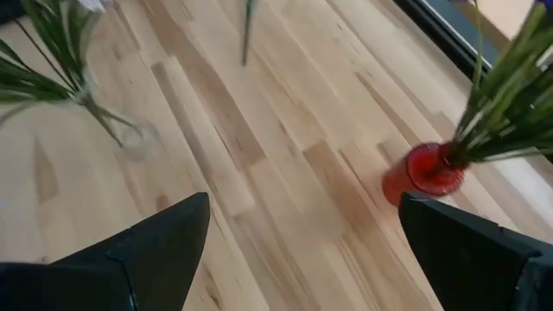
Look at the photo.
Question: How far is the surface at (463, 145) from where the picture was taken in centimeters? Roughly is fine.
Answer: 23 cm

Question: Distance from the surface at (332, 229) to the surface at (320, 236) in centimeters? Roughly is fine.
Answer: 2 cm

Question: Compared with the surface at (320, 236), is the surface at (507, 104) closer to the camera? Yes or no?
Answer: yes

